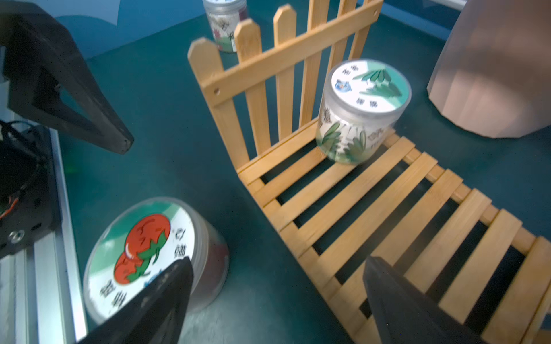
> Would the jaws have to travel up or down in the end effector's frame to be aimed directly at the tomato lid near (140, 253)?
down
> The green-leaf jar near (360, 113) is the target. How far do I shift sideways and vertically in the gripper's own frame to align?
right 81 millimeters; up 43 millimeters
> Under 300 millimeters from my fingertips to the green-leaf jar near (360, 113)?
yep
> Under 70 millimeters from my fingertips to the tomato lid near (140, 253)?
nope
